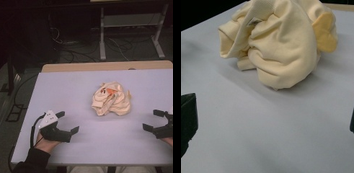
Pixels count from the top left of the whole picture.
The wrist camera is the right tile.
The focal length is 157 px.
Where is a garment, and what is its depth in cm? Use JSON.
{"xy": [281, 43], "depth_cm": 19.1}
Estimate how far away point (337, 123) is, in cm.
16.7
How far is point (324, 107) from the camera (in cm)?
18.7
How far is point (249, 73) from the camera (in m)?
0.268
